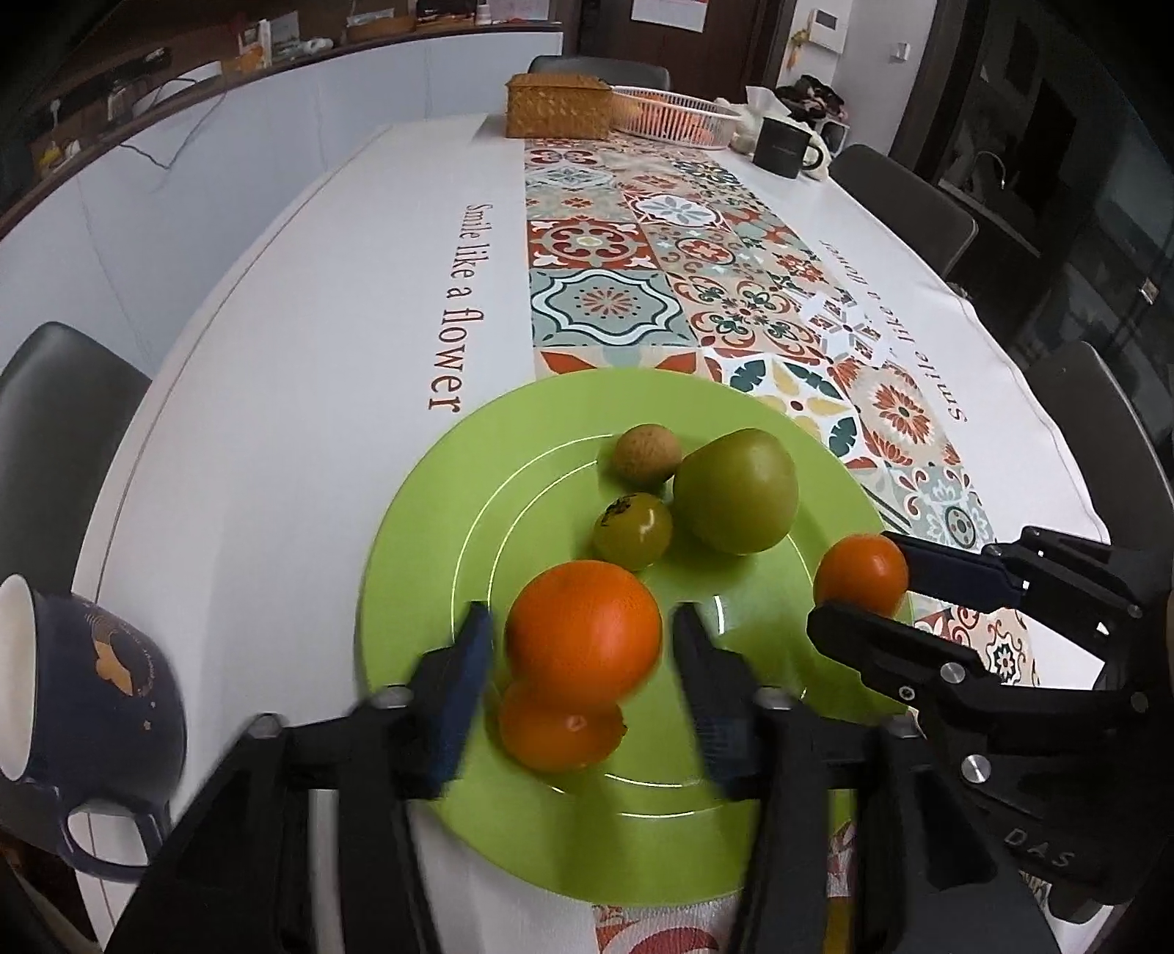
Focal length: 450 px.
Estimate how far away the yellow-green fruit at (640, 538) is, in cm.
16.2
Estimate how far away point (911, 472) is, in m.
0.226
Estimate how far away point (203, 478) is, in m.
0.182
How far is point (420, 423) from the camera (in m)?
0.210
